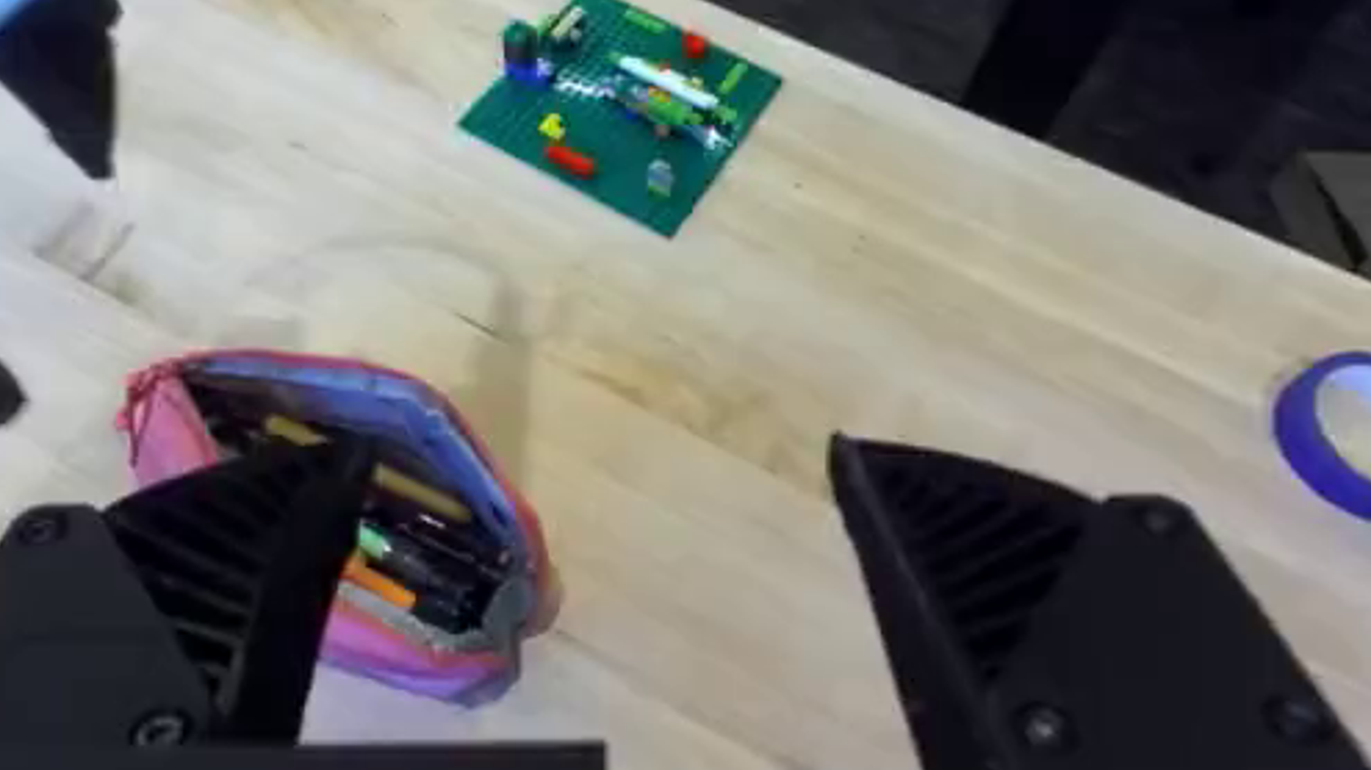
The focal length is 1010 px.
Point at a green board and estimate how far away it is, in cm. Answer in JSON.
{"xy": [624, 106], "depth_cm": 66.9}
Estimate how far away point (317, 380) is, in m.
0.435
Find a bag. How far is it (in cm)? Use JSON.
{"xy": [438, 563], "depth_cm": 48.3}
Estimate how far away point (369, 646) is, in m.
0.434
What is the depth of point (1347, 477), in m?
0.550
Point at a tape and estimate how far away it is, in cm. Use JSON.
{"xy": [1366, 430], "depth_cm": 59.1}
